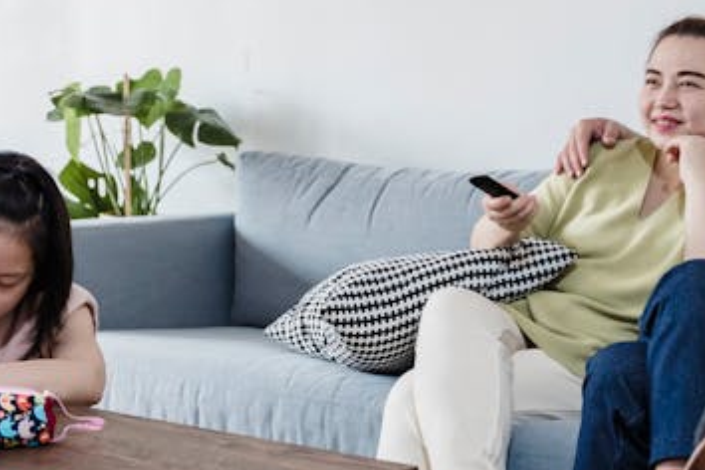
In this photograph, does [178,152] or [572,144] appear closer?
[572,144]

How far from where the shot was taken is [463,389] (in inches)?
82.3

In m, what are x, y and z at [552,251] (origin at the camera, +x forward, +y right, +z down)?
(2.45, 0.34, 0.03)

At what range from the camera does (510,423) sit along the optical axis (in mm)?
2136

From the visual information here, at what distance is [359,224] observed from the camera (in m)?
3.08

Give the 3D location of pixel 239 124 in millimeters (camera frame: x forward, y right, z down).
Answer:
(3765, -295, -290)

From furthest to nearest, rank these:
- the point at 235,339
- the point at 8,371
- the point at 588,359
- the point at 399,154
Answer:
the point at 399,154
the point at 235,339
the point at 588,359
the point at 8,371

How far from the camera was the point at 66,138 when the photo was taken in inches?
150

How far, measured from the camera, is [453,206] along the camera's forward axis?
296cm

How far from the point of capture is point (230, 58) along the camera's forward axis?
3783 millimetres

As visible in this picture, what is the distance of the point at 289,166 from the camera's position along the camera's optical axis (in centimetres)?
328

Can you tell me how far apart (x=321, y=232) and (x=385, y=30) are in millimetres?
638

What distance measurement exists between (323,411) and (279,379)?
0.13m

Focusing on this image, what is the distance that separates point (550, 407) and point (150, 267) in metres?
1.16

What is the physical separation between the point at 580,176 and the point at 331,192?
751mm

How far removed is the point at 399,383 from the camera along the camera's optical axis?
2.20 m

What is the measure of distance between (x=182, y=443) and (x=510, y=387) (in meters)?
0.64

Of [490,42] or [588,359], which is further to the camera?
[490,42]

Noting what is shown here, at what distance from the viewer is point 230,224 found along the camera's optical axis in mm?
3315

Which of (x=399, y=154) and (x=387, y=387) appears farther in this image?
(x=399, y=154)

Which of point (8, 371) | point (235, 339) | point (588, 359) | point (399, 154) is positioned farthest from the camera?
point (399, 154)

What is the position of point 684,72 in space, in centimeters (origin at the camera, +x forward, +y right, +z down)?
(247, 57, -28)

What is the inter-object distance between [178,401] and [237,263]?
67cm
